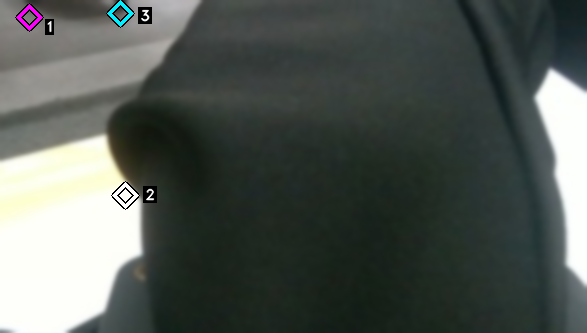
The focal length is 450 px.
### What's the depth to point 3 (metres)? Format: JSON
{"result_m": 1.700}

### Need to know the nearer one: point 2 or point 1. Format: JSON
{"result": "point 2"}

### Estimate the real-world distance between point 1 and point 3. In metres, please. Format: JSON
{"result_m": 0.323}

